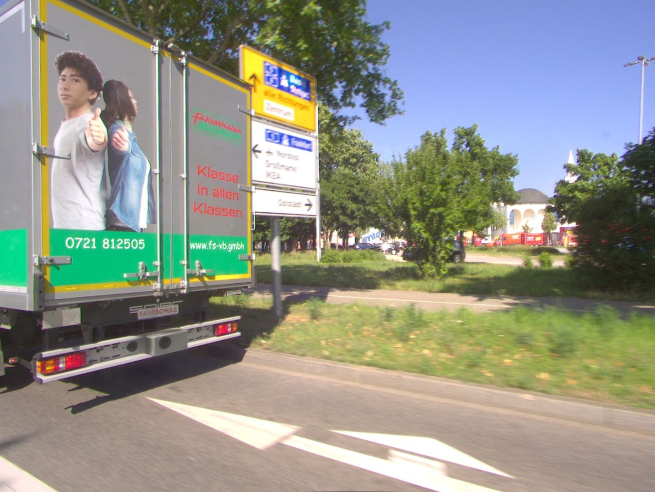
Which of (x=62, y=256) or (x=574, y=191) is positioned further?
(x=574, y=191)

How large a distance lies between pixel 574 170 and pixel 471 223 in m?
20.3

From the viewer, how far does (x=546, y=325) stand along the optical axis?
641 cm

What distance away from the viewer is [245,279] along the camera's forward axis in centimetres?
513

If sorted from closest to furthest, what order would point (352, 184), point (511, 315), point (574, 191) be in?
point (511, 315) < point (574, 191) < point (352, 184)

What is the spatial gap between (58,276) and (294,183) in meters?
5.33

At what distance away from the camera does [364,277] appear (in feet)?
56.7

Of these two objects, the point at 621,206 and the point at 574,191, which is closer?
the point at 621,206

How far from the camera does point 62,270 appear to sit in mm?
3397

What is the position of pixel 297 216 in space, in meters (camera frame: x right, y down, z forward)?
(-0.59, -0.59, 8.34)

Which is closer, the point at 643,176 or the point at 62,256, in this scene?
the point at 62,256

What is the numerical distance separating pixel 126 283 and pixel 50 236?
28.1 inches

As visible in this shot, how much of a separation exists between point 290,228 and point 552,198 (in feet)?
95.9

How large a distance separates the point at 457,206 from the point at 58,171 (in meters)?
13.0

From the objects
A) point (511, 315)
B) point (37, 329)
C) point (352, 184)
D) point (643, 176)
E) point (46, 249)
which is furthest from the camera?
point (352, 184)

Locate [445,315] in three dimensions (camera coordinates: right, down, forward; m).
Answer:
(2.31, 1.29, 7.69)

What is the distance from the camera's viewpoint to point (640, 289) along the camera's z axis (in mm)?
10585

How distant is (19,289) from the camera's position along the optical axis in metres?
3.65

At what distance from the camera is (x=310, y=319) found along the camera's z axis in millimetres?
7933

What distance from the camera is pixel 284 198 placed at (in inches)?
317

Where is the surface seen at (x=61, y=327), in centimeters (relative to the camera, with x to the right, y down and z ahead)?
(-403, 120, 634)

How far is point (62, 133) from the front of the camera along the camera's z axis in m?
3.42

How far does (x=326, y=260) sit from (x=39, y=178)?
2282 centimetres
